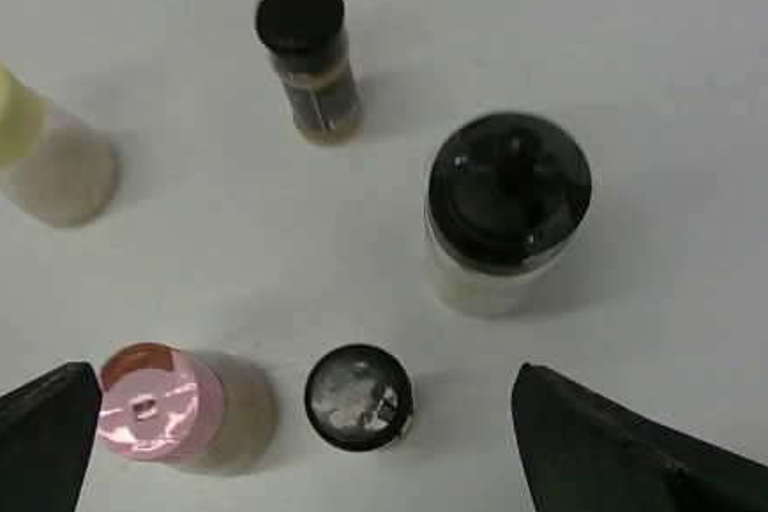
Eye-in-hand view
Operator: how much left or right till im lined up with the yellow-capped bottle seen at x=53, y=168
In cm, please.
Robot: 13.1 to the left
Operator: What is the fingertip distance to the pink-capped bottle seen at x=195, y=412 in cm? Digits only.
Robot: 12.8
Operator: Distance, please: fingertips to the narrow dark black-capped bottle seen at x=301, y=11. In cm, please. Digits only.
Robot: 21.0
Operator: Looking down the gripper's axis, how far ahead of the tips is the yellow-capped bottle seen at x=53, y=168 in cm? Digits only.
Robot: 20.1
